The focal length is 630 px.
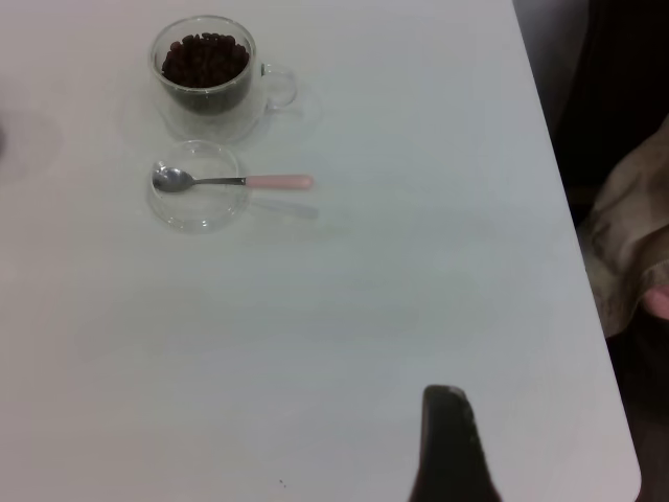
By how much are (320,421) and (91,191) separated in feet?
0.940

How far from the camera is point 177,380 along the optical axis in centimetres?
47.7

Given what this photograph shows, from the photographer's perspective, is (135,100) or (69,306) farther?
(135,100)

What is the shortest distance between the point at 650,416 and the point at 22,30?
806 mm

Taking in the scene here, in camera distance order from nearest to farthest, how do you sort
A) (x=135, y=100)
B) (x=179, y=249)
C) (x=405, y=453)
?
(x=405, y=453) → (x=179, y=249) → (x=135, y=100)

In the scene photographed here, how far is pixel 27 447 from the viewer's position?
1.484ft

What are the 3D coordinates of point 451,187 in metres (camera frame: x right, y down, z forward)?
(0.109, -0.062, 0.567)

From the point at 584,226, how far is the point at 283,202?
477mm

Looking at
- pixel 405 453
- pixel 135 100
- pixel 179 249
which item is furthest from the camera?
pixel 135 100

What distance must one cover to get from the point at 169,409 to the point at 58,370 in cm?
9.2

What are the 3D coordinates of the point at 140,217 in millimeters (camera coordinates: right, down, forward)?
(-162, -34, 549)

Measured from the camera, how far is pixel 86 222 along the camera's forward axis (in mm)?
546

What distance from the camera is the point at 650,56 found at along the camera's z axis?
69.0cm

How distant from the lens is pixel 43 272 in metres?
0.522

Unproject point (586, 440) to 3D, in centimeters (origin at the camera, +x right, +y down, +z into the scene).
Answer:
(18.4, 13.2, 45.8)

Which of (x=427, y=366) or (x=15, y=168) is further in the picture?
(x=15, y=168)

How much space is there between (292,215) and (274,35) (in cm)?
22.4

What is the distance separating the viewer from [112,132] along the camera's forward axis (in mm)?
594

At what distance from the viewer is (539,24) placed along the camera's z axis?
815 millimetres

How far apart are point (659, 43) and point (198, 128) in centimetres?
48.8

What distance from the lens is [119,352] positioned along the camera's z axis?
487 mm

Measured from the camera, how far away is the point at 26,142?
0.590 metres

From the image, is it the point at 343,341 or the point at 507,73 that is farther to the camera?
the point at 507,73
